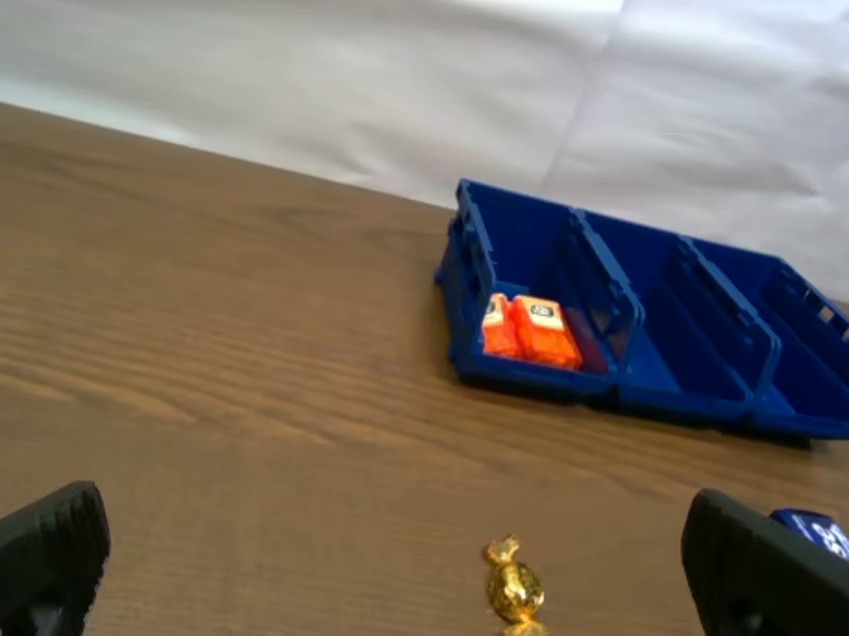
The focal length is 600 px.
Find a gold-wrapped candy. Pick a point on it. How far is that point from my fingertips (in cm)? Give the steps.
Where the fingertips would meet: at (384, 526), depth ≈ 9.6 cm
Gold-wrapped candy: at (513, 587), depth ≈ 26.8 cm
Ahead = object depth - fingertip depth = 26.8 - 9.6 = 17.2 cm
Right of the fingertips ≈ 5.8 cm
Down from the fingertips ≈ 9.1 cm
Total distance = √(ahead² + right² + down²) = √(17.2² + 5.8² + 9.1²) = 20.3 cm
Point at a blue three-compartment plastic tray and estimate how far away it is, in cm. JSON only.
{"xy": [718, 346], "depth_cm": 42.3}
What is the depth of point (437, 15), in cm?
52.2
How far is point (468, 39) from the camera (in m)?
0.53
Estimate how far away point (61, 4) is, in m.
0.53
